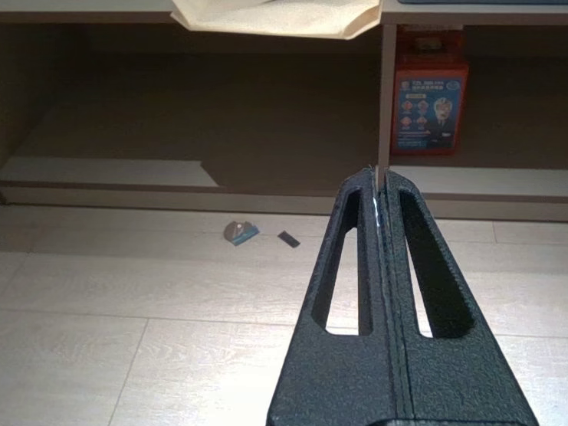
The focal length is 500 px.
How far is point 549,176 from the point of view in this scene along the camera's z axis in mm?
902

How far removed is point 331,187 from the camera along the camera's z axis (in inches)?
37.03

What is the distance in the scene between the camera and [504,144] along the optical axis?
971mm

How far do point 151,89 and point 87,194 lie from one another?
0.32 metres

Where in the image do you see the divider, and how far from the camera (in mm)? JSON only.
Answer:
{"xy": [384, 103], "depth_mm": 779}

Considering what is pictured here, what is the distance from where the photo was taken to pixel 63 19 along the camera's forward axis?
0.76 metres

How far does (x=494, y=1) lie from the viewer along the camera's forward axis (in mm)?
654

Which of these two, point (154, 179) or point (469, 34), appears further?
point (469, 34)

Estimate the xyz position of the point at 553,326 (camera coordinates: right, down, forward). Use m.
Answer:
(0.443, 0.186, 0.777)

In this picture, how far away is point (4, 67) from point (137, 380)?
0.70 metres

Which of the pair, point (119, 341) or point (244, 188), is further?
point (244, 188)

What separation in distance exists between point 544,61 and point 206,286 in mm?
940

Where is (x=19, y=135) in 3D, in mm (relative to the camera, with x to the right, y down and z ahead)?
(-557, -167, 1114)

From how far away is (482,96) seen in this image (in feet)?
3.53

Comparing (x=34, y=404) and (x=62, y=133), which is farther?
(x=62, y=133)

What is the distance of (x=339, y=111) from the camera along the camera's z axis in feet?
3.56

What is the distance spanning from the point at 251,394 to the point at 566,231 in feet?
2.12

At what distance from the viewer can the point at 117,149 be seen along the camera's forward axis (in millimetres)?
1076
